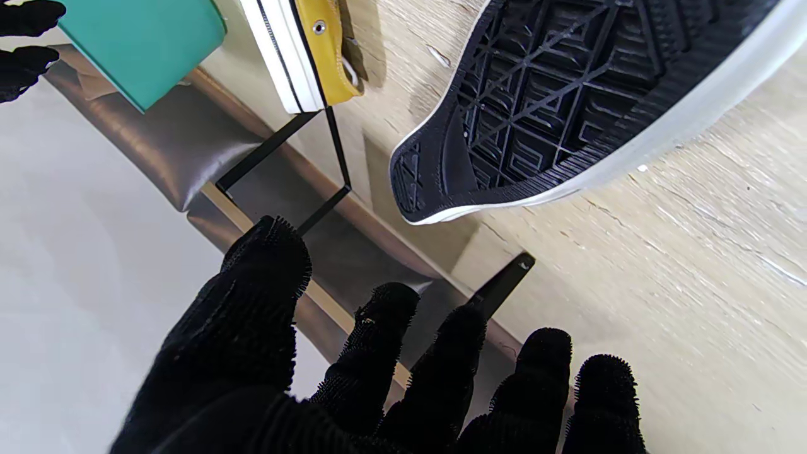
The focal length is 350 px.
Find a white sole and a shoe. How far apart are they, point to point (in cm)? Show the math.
White sole: pixel (301, 92), depth ~ 25.9 cm
Shoe: pixel (295, 27), depth ~ 21.5 cm
Gap across the image ~ 2.3 cm
Depth gap = 25.9 - 21.5 = 4.4 cm
Distance = sqrt(gap across the image**2 + depth gap**2) = sqrt(2.3**2 + 4.4**2) = 5.0 cm
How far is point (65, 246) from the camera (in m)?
0.493
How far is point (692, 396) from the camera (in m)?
0.287
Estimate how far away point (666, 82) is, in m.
0.086
